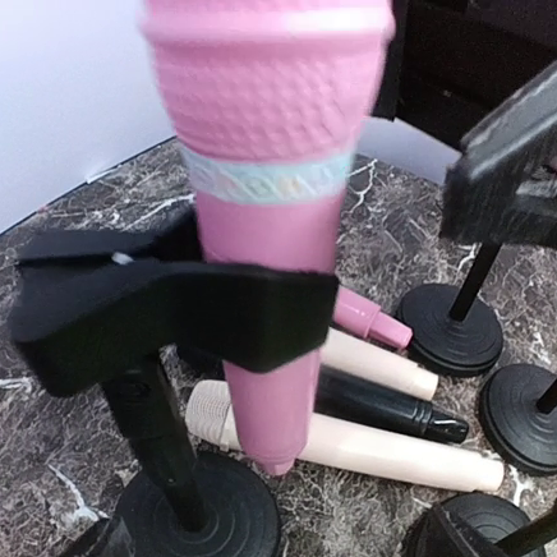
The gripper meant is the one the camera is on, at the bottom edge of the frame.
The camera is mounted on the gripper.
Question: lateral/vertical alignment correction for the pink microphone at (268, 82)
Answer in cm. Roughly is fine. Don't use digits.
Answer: zero centimetres to the left and nine centimetres up

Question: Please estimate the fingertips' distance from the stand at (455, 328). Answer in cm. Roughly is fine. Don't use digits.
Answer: thirty-four centimetres

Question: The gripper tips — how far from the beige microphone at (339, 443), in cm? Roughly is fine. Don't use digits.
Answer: twenty centimetres

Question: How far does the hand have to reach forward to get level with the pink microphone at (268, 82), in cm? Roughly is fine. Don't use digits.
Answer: two centimetres

